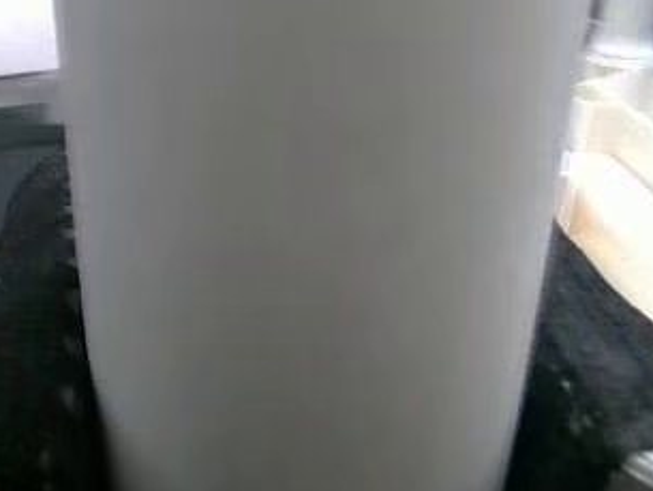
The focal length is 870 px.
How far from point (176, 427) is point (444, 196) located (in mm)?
23

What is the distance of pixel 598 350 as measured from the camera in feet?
0.218

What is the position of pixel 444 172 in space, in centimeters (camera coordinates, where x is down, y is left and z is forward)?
(-0.5, -0.7, 5.6)

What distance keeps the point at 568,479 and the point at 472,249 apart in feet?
0.061

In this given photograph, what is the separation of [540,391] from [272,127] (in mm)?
28

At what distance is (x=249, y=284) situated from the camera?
5.3 centimetres

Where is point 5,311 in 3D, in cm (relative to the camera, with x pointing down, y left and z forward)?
(0.5, 2.4, 6.2)

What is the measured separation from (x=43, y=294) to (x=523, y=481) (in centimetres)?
3.8

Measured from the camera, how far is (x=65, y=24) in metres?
0.055

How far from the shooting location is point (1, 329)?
0.198 feet

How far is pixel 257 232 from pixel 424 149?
0.012m

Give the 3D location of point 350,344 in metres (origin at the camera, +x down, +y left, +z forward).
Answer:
(0.006, -0.001, 0.055)

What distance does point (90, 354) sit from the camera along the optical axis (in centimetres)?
6.0

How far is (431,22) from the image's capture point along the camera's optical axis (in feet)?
0.186

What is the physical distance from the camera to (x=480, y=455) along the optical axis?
0.063 meters

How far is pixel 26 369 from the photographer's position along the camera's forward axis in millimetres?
58

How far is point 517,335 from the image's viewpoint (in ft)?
0.199
